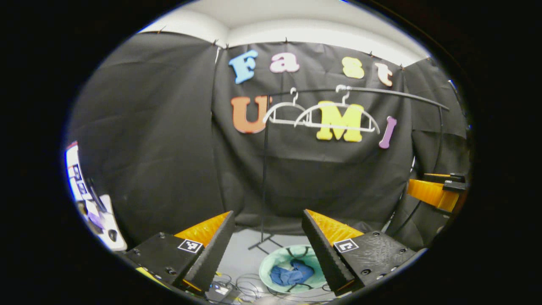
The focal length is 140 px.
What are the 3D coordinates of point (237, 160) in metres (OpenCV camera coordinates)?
(-0.249, 0.045, 1.004)

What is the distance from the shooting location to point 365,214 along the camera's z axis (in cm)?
87.2

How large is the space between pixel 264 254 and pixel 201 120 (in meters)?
1.225

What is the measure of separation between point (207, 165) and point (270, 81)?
82.7 centimetres

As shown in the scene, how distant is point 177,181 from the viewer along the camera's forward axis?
695 mm

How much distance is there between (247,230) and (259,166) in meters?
0.681

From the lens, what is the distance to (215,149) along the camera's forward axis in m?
0.980

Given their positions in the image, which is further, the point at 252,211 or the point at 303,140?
the point at 252,211

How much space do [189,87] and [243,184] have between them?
0.935 meters

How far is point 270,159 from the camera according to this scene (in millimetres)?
944

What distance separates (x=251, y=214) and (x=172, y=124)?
1009 millimetres

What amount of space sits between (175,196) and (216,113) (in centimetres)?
73.1

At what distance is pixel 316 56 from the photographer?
715 mm

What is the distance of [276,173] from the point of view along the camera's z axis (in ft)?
3.138

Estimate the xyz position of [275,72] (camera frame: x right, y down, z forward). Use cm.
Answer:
(3.2, -68.2, 81.2)

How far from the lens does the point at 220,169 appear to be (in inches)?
39.89

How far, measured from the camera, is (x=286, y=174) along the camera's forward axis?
94.2cm

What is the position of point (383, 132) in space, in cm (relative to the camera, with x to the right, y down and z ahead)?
(81.6, -18.6, 71.0)

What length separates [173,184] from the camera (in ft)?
2.206

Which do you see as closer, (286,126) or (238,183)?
(286,126)
